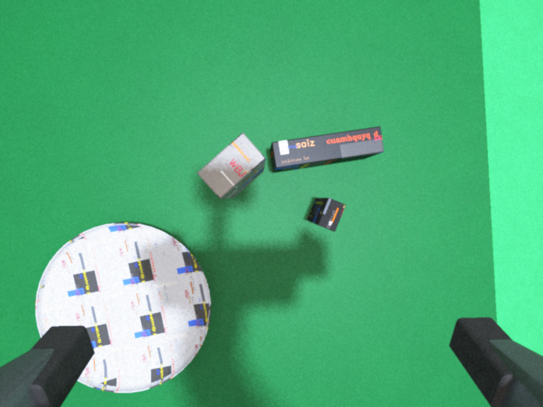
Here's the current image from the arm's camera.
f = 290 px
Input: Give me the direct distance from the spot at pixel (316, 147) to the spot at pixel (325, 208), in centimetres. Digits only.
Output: 5.6
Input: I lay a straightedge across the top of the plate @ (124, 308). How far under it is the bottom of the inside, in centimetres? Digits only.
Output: 1.2
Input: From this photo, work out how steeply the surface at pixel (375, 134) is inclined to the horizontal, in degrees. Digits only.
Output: 0
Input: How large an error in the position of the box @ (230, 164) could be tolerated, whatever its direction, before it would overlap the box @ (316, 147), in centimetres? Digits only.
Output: 1.0
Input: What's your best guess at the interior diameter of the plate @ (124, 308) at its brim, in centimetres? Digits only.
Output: 17.1
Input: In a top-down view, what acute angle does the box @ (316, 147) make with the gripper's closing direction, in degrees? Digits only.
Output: 8
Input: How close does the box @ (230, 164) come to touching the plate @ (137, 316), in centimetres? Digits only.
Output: 6.9
